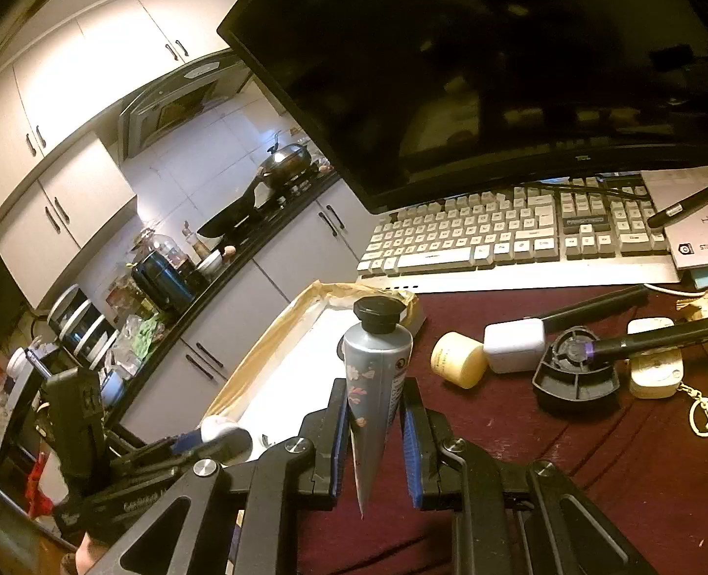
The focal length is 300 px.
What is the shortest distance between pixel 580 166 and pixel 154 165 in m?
1.575

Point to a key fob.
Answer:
[654,367]

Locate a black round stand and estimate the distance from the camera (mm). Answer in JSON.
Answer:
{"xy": [576, 372], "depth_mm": 145}

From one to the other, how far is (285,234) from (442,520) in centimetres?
104.2

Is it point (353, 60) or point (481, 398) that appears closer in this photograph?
point (481, 398)

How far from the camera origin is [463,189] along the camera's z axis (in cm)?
37.0

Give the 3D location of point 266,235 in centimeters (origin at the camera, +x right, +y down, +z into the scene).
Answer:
(-31.0, -18.7, 103.1)

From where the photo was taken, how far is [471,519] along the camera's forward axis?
0.149 feet

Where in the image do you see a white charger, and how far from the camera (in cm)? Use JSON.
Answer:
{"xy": [515, 345], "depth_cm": 18.3}

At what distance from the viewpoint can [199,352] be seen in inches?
33.76

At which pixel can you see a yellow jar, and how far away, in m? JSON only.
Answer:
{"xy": [459, 358], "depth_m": 0.202}

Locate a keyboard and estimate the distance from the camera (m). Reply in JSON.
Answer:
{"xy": [505, 230], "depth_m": 0.297}

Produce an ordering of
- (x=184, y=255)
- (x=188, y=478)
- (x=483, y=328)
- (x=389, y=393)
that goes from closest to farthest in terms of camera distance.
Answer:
(x=188, y=478)
(x=389, y=393)
(x=483, y=328)
(x=184, y=255)

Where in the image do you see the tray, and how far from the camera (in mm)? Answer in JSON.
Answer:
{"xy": [290, 323], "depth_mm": 394}

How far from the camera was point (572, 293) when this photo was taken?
21.6cm

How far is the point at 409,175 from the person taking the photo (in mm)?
397

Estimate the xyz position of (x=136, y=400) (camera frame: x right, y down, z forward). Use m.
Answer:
(-0.684, 0.331, 0.708)

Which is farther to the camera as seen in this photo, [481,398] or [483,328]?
[483,328]

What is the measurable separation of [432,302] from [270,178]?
4.001 ft

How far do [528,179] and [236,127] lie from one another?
1570 millimetres

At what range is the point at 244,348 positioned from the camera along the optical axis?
955mm

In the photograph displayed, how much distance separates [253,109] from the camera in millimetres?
1448

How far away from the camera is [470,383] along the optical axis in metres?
0.206
